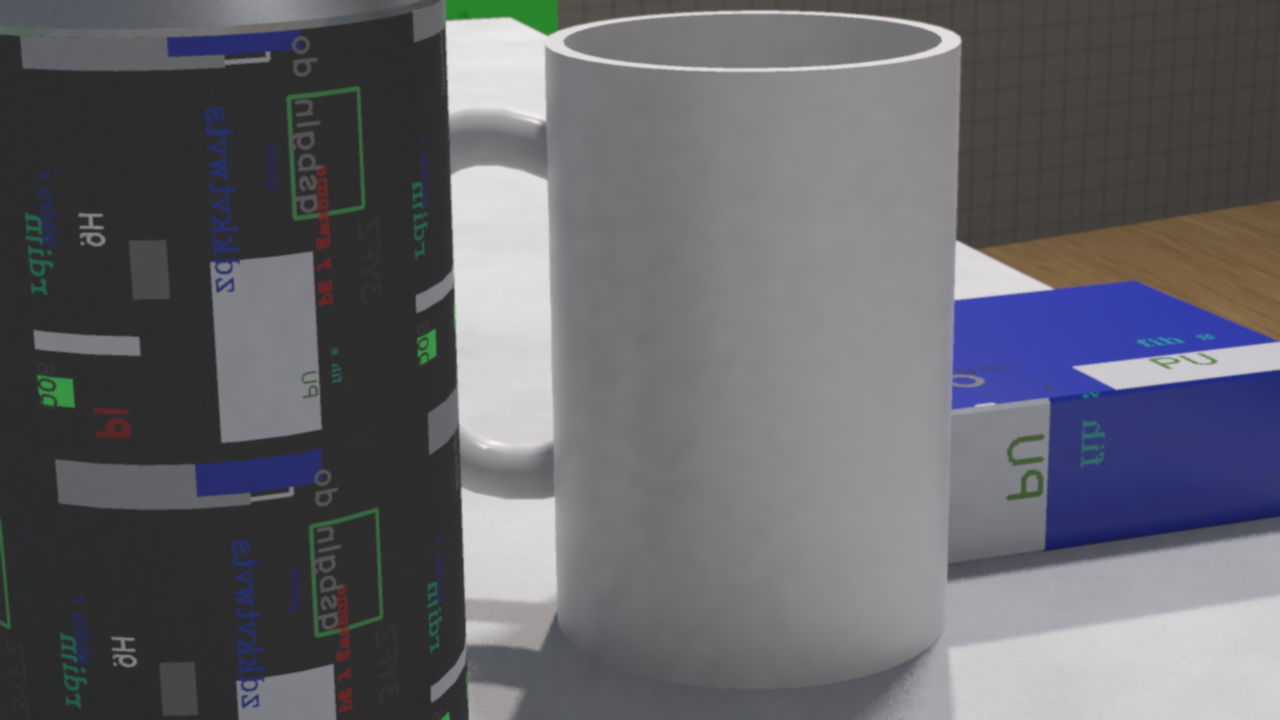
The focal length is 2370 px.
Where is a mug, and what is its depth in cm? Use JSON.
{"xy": [742, 339], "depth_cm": 36.5}
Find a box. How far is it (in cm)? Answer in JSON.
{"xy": [1105, 420], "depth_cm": 43.5}
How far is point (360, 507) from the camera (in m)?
0.295
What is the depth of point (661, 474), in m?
0.374
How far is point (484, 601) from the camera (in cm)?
41.8
